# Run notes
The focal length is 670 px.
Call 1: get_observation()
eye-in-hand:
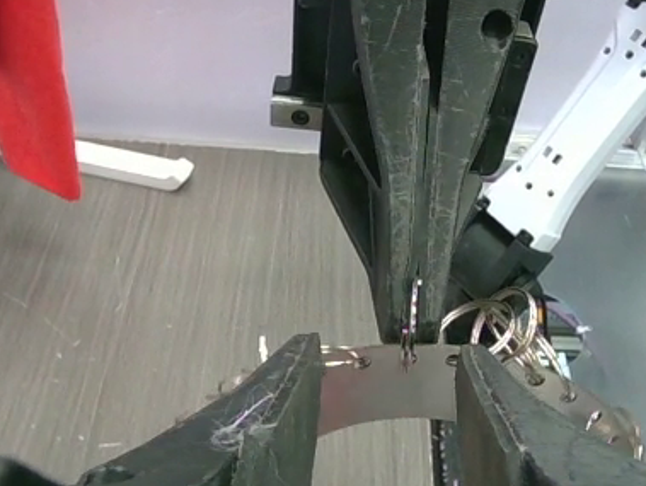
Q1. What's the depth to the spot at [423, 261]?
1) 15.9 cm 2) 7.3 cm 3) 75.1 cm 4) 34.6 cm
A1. 1) 15.9 cm

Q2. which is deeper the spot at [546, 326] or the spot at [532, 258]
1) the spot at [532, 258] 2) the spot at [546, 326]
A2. 2) the spot at [546, 326]

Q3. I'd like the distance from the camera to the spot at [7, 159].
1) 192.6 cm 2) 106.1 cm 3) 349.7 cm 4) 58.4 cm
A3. 4) 58.4 cm

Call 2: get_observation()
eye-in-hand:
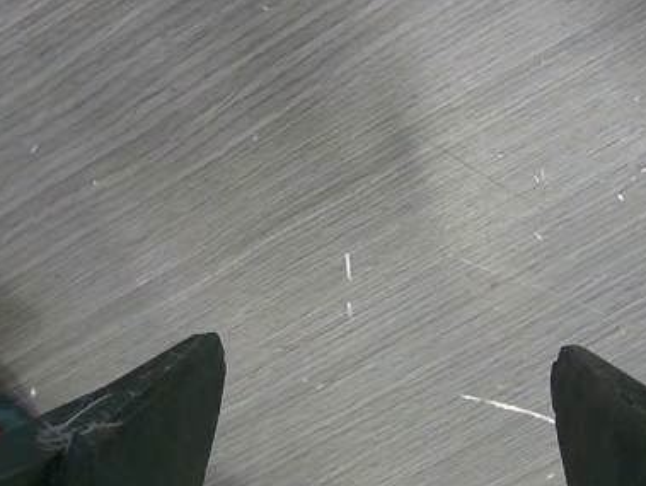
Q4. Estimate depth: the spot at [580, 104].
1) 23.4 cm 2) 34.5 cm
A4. 1) 23.4 cm

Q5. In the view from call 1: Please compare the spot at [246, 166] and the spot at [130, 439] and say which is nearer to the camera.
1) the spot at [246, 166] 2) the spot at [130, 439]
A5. 2) the spot at [130, 439]

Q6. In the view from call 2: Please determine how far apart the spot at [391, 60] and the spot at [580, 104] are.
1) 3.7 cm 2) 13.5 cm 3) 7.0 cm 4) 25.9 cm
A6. 3) 7.0 cm

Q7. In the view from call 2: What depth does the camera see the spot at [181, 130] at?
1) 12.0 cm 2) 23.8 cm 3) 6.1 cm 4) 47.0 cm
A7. 2) 23.8 cm

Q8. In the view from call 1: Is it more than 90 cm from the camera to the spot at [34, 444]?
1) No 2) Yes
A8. 1) No

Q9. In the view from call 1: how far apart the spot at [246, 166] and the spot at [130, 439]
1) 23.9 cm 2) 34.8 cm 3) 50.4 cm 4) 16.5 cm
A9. 2) 34.8 cm

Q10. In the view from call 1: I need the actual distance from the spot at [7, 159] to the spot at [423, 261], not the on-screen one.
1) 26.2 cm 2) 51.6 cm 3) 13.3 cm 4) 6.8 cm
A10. 2) 51.6 cm

